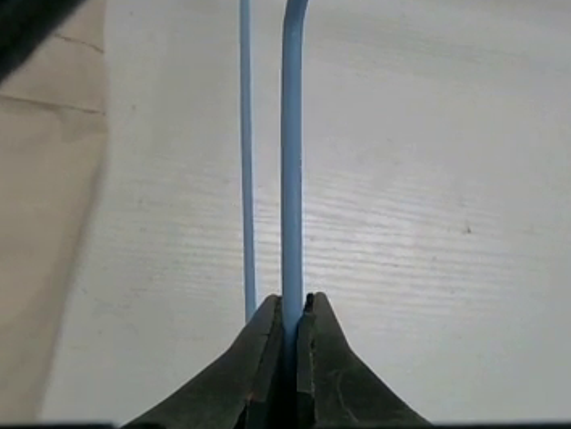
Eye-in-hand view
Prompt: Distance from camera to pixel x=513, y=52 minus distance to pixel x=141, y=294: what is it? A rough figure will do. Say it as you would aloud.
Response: Seventy-eight millimetres

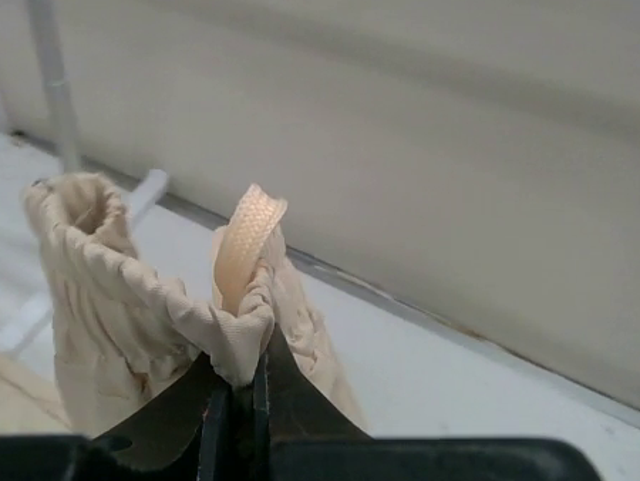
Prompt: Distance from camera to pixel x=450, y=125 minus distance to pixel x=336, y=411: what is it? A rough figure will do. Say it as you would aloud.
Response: Four hundred ninety-six millimetres

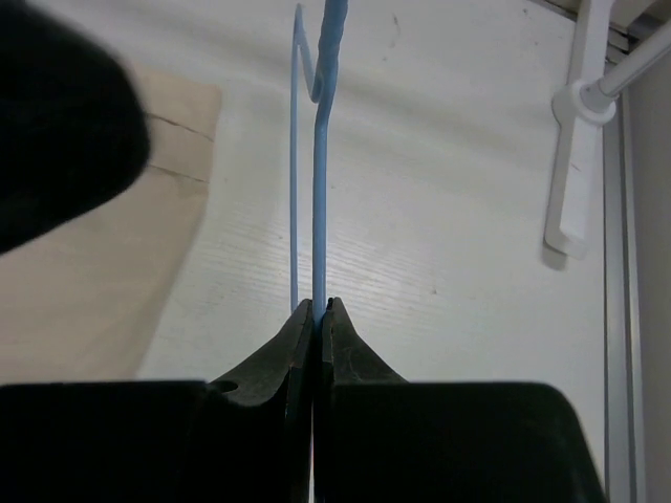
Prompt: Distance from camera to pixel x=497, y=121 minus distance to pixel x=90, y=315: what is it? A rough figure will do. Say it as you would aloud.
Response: One hundred eighty-four millimetres

